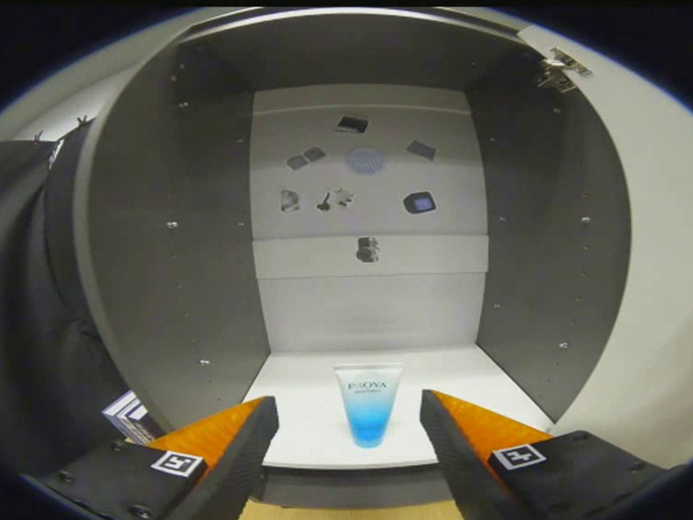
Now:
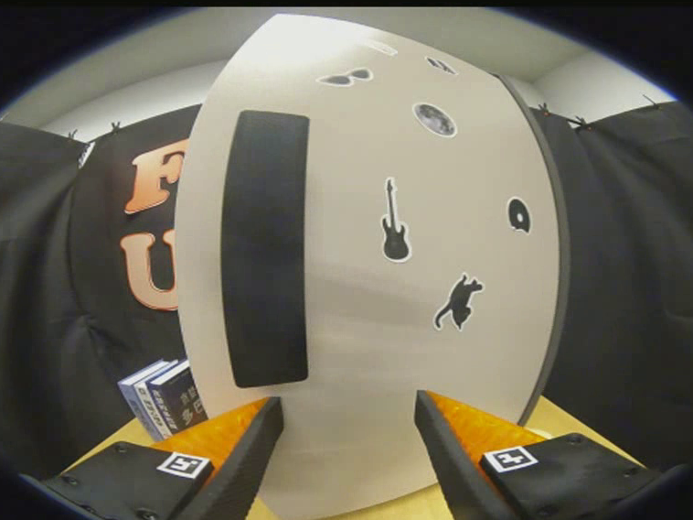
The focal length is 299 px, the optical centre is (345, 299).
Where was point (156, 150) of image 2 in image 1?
hidden
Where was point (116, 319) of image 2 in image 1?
hidden
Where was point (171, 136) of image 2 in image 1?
hidden
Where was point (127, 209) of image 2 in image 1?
hidden
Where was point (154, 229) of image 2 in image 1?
hidden
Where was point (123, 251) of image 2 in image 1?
hidden
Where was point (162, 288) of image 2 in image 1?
hidden
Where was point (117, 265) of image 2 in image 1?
hidden
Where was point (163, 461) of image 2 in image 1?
on the gripper
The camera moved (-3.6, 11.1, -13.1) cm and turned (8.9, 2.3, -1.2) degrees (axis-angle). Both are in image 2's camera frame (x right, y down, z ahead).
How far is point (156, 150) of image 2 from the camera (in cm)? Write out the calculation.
Match in image 1: hidden, so can't triangulate
Depth ≈ 82.7 cm
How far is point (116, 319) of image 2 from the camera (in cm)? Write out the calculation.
Match in image 1: hidden, so can't triangulate
Depth ≈ 84.8 cm
